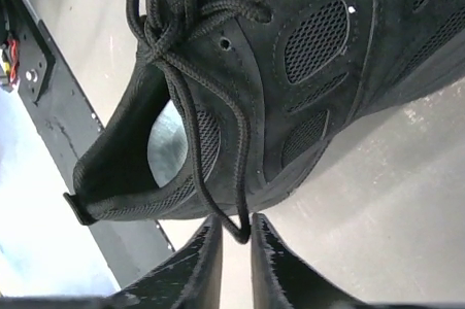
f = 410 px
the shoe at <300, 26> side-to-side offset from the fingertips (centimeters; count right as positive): +2.1
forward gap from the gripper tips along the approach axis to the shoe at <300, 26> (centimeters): 3.7
